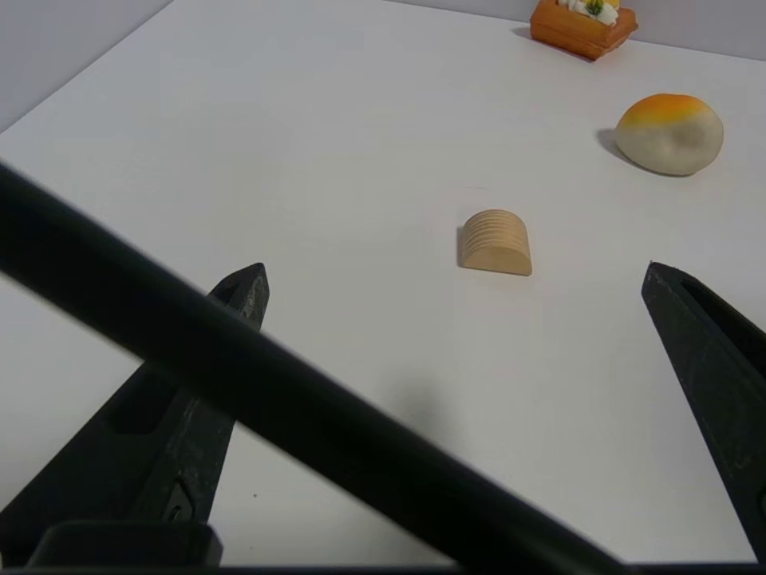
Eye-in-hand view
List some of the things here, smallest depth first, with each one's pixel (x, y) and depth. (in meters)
wooden half-cylinder block: [496, 240], 0.258 m
yellow and white toy bun: [666, 133], 0.341 m
orange toy flower planter: [551, 23], 0.507 m

